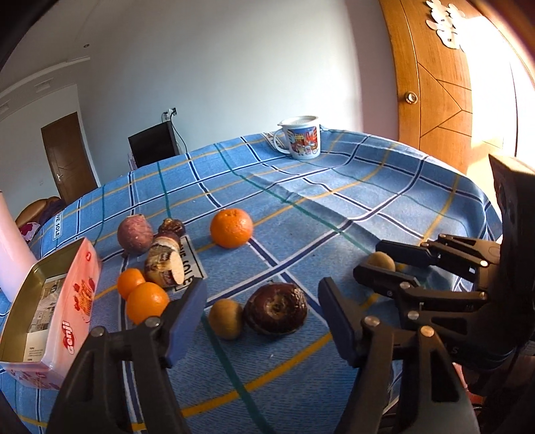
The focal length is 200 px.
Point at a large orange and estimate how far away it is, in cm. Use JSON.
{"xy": [231, 228], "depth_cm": 20.3}
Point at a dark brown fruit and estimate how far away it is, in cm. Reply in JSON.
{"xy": [275, 308], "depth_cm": 12.4}
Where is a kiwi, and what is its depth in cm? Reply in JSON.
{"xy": [225, 318], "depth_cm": 12.3}
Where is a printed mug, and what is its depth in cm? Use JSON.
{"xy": [300, 136], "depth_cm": 42.9}
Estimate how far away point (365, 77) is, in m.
0.753
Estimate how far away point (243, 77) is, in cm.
107.5
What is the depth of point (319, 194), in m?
0.294
